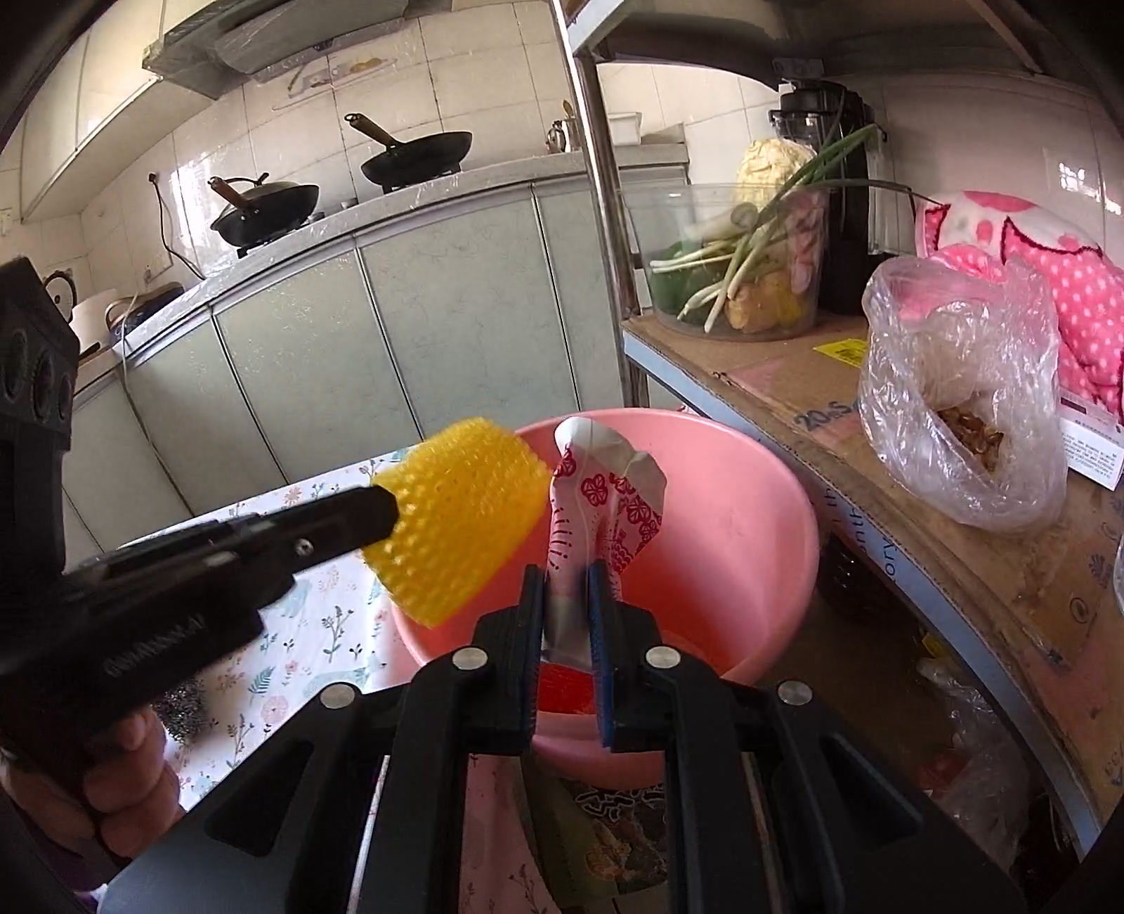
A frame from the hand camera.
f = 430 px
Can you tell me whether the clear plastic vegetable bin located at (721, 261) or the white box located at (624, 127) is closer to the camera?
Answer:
The clear plastic vegetable bin
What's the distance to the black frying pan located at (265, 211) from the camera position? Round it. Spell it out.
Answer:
Thirty inches
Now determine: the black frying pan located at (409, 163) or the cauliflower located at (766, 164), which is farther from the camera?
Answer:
The black frying pan
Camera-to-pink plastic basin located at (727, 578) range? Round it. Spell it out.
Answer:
Twelve inches
